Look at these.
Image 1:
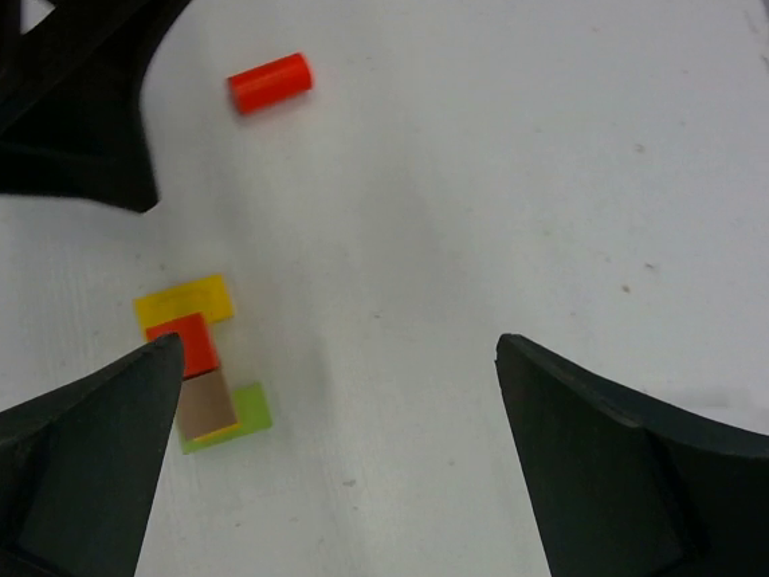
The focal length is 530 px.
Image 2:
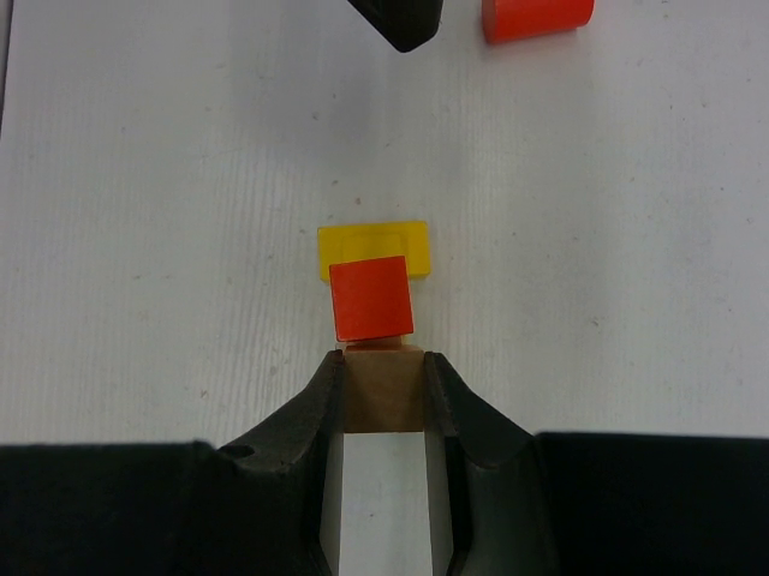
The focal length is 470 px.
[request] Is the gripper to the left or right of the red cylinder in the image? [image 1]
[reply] Right
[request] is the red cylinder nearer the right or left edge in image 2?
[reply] Right
